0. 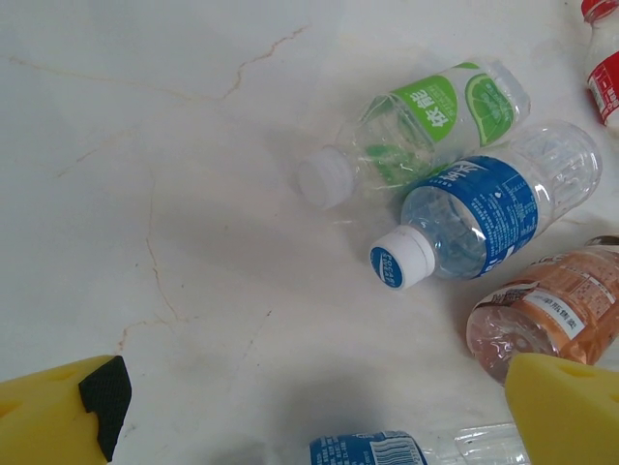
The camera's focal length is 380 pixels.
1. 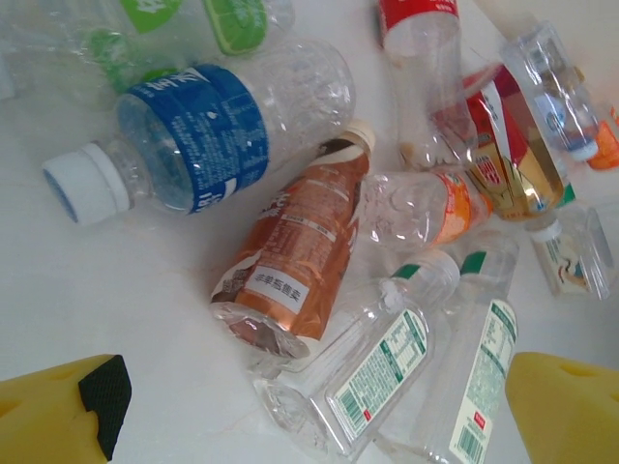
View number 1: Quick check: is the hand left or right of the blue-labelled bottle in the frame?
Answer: right
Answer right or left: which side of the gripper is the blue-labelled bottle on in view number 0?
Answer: right
